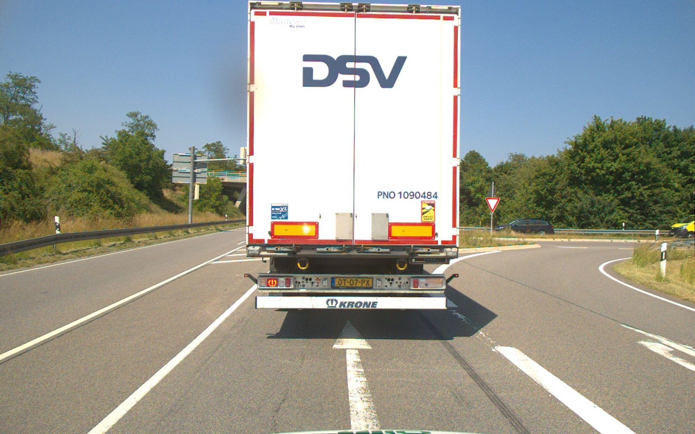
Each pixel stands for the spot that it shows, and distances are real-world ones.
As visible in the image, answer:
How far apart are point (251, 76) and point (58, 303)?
5.85 metres

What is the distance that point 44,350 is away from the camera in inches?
259

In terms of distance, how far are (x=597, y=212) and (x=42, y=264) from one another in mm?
45746

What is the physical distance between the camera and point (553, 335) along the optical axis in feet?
25.2

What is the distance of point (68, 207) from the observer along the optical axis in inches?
1296

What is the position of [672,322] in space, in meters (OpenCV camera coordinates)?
(4.90, 1.60, 8.99)

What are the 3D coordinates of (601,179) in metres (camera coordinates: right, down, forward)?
(21.88, -2.84, 51.46)

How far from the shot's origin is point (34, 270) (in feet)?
50.6

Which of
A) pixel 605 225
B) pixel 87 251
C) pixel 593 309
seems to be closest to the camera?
pixel 593 309

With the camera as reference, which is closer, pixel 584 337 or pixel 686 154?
pixel 584 337

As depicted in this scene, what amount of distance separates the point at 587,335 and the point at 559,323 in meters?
0.80

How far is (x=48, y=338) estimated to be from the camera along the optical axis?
23.5 ft

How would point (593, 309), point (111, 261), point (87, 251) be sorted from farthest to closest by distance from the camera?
point (87, 251)
point (111, 261)
point (593, 309)

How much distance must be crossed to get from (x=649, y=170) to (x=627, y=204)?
340 cm

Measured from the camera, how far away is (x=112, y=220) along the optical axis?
3374 centimetres

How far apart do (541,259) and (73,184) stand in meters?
26.5

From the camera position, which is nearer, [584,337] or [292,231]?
[292,231]

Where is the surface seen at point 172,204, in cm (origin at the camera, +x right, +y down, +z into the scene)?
(-2383, -114, 7719)

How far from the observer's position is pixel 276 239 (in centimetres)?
693

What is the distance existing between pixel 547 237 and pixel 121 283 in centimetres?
3100

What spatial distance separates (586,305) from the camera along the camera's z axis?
10.5 meters

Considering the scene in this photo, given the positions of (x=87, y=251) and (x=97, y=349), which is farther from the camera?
(x=87, y=251)

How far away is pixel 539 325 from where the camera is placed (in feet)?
27.5
